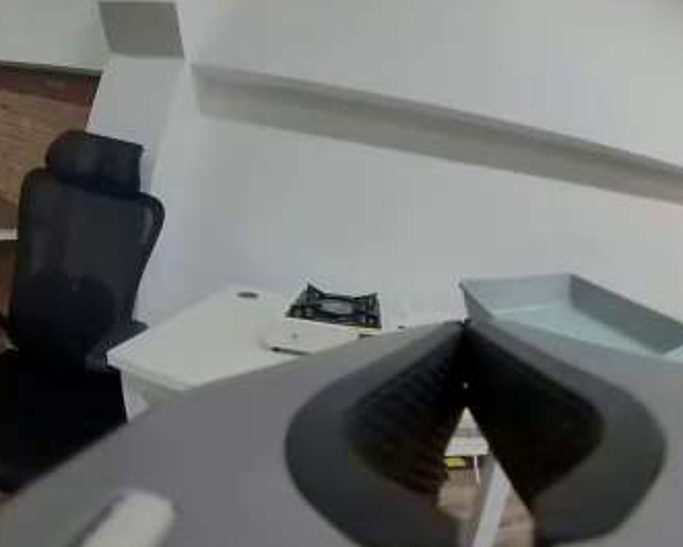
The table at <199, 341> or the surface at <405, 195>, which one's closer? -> The table at <199, 341>.
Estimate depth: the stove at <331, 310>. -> About 76.5 centimeters.
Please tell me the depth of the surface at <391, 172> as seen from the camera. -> About 105.9 centimeters.
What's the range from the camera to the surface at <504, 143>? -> About 96.4 centimeters.
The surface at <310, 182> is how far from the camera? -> About 111.2 centimeters.
